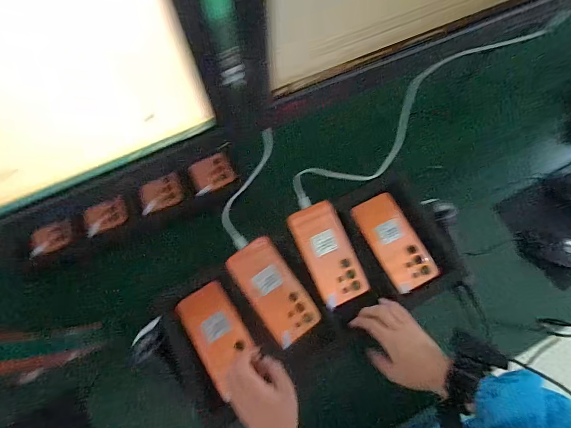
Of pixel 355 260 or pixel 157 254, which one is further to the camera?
pixel 157 254

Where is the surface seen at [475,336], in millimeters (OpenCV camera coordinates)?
(351, 226, 595)

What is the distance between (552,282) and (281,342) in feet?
1.78

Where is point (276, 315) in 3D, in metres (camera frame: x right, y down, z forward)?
(-0.015, 0.165, 0.525)

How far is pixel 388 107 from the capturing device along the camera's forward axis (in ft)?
1.63

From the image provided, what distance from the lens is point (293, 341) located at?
0.52 m

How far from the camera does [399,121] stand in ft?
1.63

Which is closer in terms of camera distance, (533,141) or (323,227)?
(323,227)

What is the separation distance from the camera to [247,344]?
0.52 metres

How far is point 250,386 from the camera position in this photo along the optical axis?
1.468ft

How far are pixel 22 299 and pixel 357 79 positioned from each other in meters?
0.68

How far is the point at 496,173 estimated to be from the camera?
701 mm

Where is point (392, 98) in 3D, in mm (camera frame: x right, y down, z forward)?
(162, -174, 489)

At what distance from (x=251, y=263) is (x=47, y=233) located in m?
0.42

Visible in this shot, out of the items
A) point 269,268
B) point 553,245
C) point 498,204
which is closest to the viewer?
point 269,268

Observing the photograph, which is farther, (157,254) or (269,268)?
(157,254)

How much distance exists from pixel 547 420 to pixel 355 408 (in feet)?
1.08

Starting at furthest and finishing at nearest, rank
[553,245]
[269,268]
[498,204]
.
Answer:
[498,204]
[553,245]
[269,268]

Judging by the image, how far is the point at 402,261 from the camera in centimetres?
56.5

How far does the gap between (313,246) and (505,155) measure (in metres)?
0.48

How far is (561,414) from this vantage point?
34.1 cm

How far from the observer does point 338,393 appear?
0.62 metres

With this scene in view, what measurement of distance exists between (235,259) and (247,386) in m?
0.19
